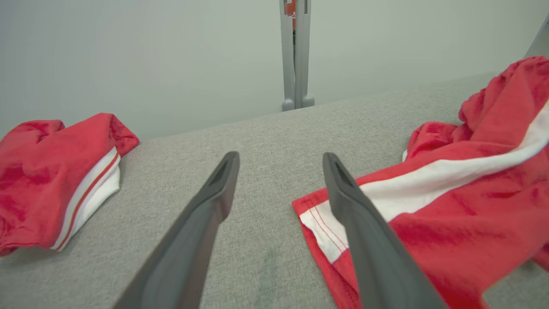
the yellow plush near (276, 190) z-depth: not in view
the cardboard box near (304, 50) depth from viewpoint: not in frame
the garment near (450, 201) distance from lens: 14 cm
